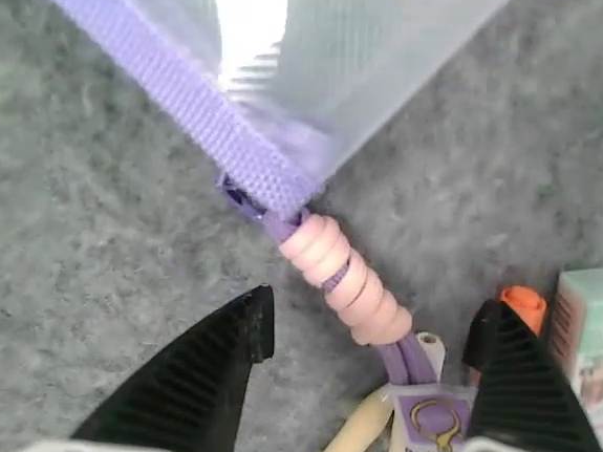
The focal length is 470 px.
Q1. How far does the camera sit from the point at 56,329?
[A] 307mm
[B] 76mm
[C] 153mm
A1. [C] 153mm

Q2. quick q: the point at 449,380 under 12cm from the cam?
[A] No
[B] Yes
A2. [A] No

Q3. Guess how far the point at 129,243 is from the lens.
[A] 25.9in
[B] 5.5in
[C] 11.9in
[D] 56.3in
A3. [B] 5.5in

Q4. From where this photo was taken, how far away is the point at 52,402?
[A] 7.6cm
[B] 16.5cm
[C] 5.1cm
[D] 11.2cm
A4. [B] 16.5cm

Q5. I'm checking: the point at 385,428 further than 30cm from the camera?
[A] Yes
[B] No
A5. [B] No

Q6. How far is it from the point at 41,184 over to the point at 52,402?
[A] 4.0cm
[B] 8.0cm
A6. [B] 8.0cm

